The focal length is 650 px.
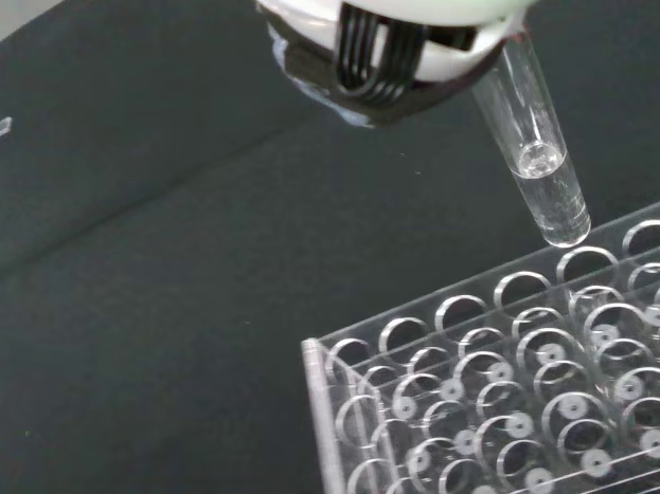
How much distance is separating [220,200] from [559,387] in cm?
24.8

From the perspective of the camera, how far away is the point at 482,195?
0.352m

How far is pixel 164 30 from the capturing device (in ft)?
1.859

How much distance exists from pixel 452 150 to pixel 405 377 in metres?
0.139

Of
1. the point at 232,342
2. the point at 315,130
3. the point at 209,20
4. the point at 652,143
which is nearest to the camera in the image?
the point at 652,143

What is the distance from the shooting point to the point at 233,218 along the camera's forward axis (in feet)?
1.382

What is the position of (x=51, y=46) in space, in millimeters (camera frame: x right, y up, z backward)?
(-271, 197, -637)

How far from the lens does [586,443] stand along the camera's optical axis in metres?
0.270

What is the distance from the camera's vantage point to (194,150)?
1.546ft

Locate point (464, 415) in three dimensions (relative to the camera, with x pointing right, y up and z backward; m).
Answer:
(0.061, -0.077, -0.295)

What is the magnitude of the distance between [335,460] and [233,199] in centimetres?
22.6

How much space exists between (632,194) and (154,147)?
1.097 feet

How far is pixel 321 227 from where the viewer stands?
0.387 m

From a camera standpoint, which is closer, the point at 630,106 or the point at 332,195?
the point at 630,106

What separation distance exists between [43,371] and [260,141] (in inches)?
8.17

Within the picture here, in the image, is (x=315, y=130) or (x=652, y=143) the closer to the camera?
(x=652, y=143)

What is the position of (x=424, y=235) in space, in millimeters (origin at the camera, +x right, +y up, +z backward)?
(52, 6, -355)

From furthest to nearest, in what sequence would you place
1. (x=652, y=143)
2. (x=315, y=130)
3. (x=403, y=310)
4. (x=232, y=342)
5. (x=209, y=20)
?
(x=209, y=20) > (x=315, y=130) > (x=232, y=342) > (x=652, y=143) > (x=403, y=310)

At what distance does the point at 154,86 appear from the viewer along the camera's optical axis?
0.532 meters

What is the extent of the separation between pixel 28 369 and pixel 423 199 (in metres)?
0.281

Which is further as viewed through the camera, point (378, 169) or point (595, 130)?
point (378, 169)

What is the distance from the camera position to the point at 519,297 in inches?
12.31

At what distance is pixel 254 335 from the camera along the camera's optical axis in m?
0.369
